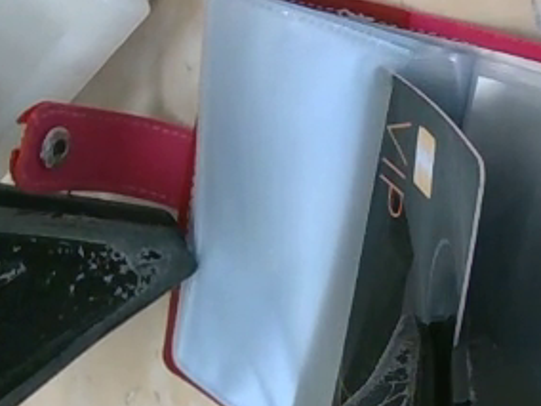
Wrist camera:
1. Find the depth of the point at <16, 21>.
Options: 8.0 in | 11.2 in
8.0 in
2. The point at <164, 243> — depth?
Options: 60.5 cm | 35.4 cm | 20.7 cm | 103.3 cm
20.7 cm
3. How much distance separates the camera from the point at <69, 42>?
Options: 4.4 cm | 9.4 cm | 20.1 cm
20.1 cm
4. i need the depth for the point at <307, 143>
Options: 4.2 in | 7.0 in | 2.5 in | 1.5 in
7.0 in
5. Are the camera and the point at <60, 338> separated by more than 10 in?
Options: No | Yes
No
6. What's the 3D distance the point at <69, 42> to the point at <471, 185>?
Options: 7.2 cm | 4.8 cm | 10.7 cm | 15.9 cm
10.7 cm
